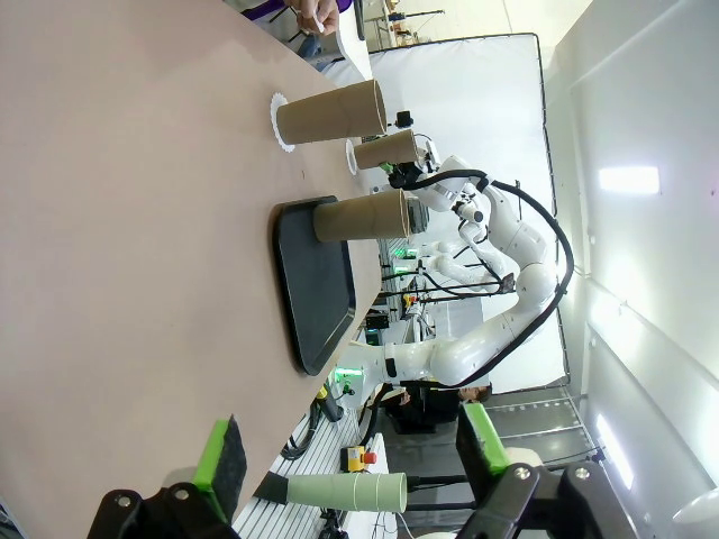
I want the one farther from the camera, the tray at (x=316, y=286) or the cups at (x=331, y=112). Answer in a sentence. Comparing how far the tray at (x=316, y=286) and the cups at (x=331, y=112) are from the camera, the farther is the tray.
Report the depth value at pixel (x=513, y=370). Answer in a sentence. Pixel (x=513, y=370) sits 385.6 cm from the camera.
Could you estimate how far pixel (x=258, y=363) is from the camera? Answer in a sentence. The estimated depth of pixel (x=258, y=363) from the camera is 46.9 cm.
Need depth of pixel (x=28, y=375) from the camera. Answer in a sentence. Pixel (x=28, y=375) appears at a camera distance of 18.1 cm.
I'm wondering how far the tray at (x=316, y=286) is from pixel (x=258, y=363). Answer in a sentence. Measured in 3D, the distance from pixel (x=258, y=363) to the tray at (x=316, y=286) is 23.6 cm.
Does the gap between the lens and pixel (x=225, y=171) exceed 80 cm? No.
